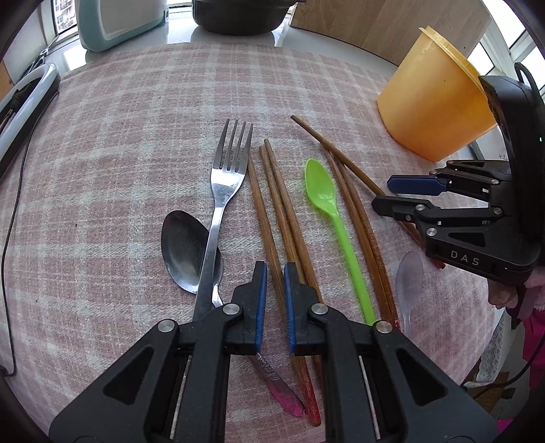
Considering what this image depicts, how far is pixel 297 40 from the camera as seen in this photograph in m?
0.261

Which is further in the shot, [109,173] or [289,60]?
[289,60]

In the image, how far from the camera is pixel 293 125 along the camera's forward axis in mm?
177

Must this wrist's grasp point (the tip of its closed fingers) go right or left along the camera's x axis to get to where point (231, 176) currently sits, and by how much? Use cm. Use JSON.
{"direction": "left", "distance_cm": 2.9}

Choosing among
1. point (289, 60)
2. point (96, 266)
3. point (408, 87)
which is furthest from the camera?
point (289, 60)

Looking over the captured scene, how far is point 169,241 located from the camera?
108 millimetres

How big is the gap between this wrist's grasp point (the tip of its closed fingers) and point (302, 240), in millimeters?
28

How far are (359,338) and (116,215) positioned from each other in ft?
0.506

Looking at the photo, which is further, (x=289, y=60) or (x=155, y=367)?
(x=289, y=60)

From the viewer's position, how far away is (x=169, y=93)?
156 millimetres

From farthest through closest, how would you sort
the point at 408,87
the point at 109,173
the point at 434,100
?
the point at 408,87
the point at 434,100
the point at 109,173

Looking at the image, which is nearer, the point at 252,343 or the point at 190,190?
the point at 252,343

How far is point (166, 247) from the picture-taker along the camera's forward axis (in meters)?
0.107

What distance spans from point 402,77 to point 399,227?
176mm

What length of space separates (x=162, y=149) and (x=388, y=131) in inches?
9.61

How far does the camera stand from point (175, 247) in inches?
4.29

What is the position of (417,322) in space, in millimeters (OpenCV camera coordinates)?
(136, 102, 144)

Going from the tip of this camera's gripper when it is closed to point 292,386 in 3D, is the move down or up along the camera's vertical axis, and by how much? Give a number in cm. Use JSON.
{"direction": "down", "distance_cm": 8.1}

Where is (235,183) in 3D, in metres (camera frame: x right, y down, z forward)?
(-0.026, -0.022, 0.140)

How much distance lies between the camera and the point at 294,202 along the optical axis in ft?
0.495

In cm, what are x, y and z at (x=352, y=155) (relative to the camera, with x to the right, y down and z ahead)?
(7.4, -5.6, 18.3)

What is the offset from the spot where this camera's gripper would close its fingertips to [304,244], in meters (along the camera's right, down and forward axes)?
(0.021, -0.015, 0.009)

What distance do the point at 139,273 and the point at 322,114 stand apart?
0.691 ft

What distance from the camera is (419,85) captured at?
14.9 cm

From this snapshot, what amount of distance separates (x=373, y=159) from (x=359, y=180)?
38 millimetres

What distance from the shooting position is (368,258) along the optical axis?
14.8 cm

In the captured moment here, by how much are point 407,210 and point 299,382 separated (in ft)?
0.481
